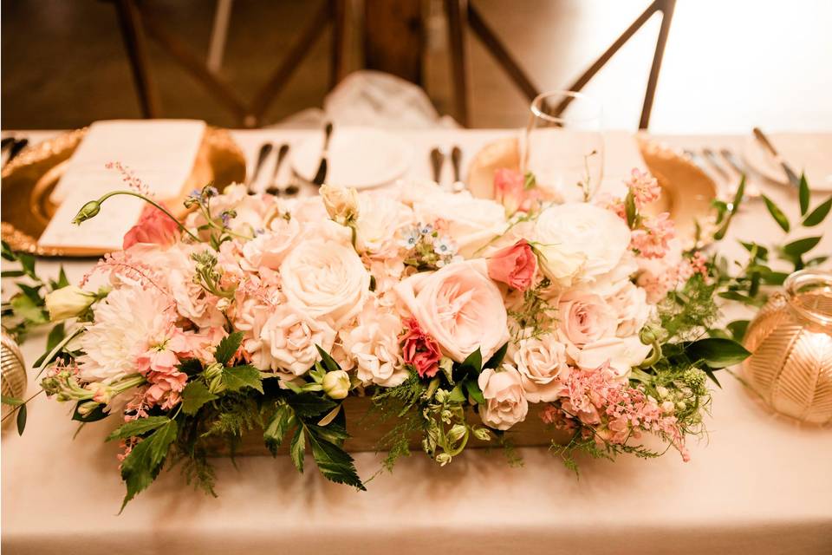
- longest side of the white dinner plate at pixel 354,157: 6.7 inches
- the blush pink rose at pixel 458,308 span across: 4.0 inches
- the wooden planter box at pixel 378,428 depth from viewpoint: 31.2 inches
